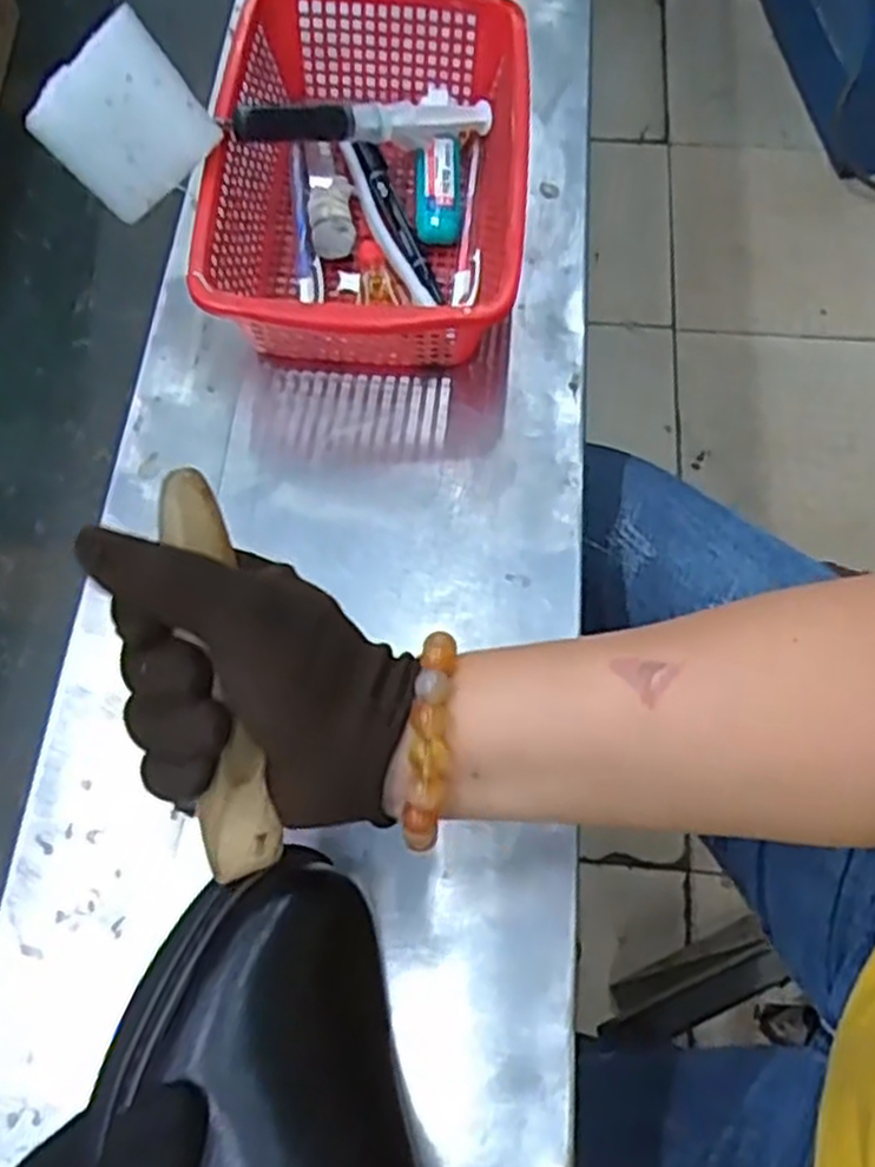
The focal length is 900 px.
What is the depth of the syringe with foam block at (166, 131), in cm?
45.2
